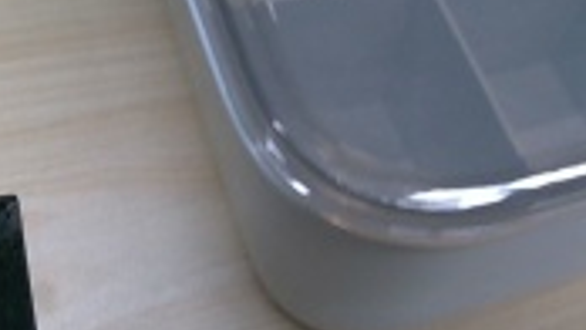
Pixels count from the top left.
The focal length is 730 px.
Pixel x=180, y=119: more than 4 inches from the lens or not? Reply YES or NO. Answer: YES
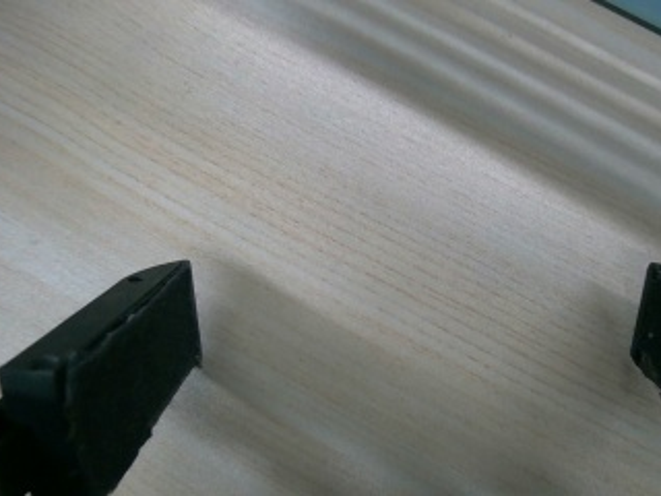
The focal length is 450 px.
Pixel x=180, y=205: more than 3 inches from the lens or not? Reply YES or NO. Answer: YES
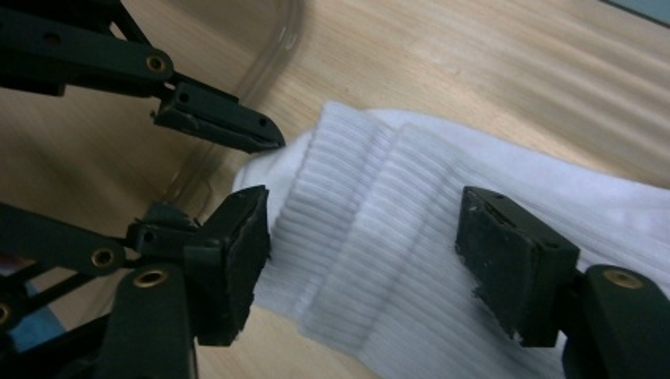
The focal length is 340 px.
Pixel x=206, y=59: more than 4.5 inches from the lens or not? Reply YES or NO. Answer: YES
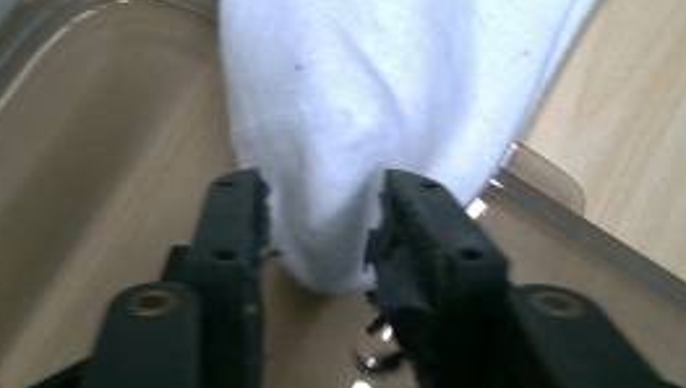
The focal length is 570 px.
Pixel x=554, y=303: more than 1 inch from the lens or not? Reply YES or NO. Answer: YES
